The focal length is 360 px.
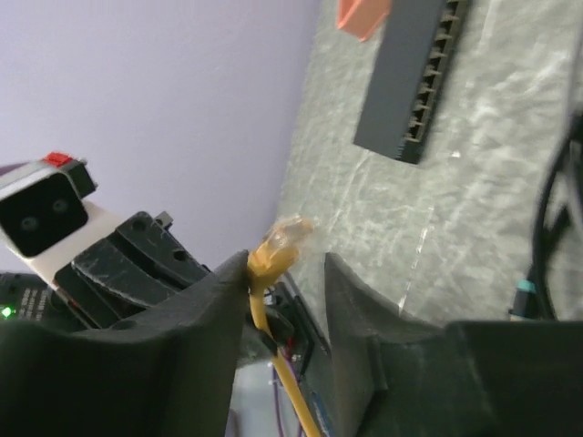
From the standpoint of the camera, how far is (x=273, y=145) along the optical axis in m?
0.792

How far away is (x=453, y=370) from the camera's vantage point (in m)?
0.032

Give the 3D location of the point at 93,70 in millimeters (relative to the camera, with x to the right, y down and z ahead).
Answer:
(-387, -276, 669)

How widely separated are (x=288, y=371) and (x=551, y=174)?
170mm

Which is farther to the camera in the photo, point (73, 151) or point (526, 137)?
point (73, 151)

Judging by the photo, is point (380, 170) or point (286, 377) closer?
point (286, 377)

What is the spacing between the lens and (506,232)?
9.00 inches

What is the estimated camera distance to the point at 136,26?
67.1 centimetres

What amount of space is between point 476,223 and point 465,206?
0.018 meters

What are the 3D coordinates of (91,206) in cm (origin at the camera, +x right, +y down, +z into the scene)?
(-13.3, -0.7, 22.9)

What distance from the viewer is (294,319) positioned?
1.815 feet

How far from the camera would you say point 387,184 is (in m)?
0.374

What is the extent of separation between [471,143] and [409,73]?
0.306ft

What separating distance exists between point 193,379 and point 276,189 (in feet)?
2.470

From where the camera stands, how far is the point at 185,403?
70mm

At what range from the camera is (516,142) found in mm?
231

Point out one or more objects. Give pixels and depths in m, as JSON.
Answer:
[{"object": "plug", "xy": [284, 238], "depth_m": 0.111}, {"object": "switch", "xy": [414, 82], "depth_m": 0.308}]

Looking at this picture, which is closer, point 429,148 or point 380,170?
point 429,148
